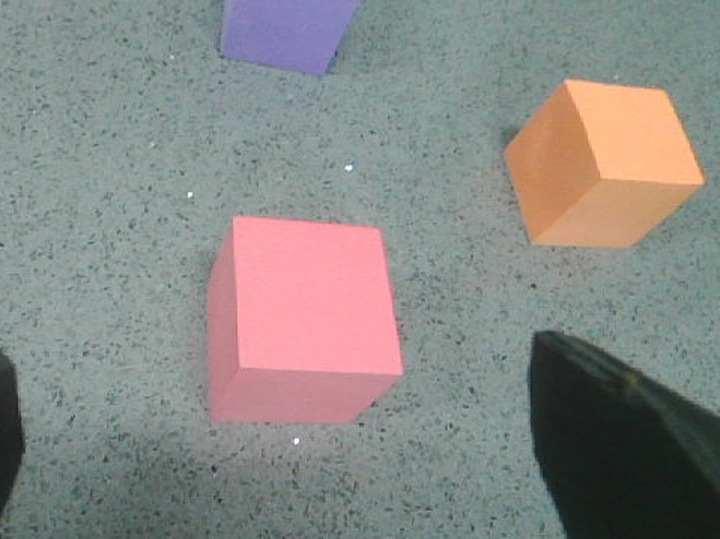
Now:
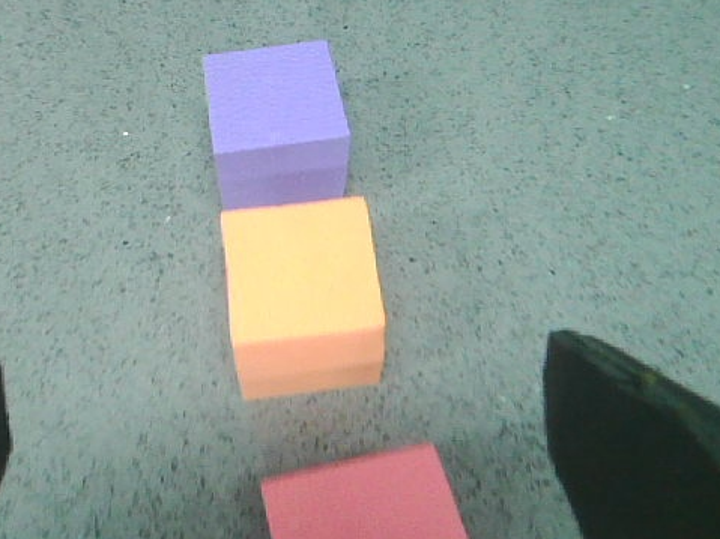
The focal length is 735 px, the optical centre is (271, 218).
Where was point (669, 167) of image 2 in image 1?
hidden
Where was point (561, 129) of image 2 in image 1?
[513, 75]
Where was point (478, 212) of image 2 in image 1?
[434, 113]
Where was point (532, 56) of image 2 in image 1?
[504, 15]
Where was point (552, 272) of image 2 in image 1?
[481, 173]
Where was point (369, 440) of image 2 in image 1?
hidden
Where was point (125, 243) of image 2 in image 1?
[126, 40]
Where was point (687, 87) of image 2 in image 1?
[615, 78]
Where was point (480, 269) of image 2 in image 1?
[425, 154]
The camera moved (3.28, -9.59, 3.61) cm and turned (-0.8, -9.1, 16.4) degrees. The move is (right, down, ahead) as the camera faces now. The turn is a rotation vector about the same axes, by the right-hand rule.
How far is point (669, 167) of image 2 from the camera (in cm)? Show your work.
Same point in image 1: hidden, so can't triangulate
Depth by eye ≈ 37.6 cm
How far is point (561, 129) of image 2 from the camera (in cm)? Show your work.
Same point in image 1: (513, 75)
Lens distortion: small
Corrected for the turn = (513, 75) rotated by (0.8, 9.1, -16.4) degrees = (593, -29)
Parallax in y = -29 − 129 = -158 px
Pixels from centre = -29 − 218 = -247 px
Depth = (focal length × move down − pixels from centre × move ahead) ÷ parallax = (735 × (-9.59) − (-247) × 3.61) ÷ (-158) = (-7048.65 − (-891.67)) ÷ (-158) = -6156.98 ÷ (-158) = 39.0 cm
